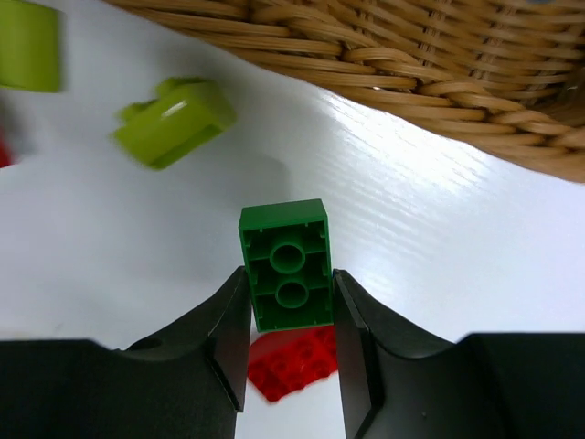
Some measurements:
- Could you estimate how far the point at (x=430, y=265) is from the camera, in inches? A rough figure will do.
- 8 in
- Can you see a red brick?
- Yes
- Depth to the point at (x=164, y=145), please. Measure in inches. A rough figure will do.
- 5 in
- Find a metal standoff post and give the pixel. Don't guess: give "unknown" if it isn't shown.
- unknown
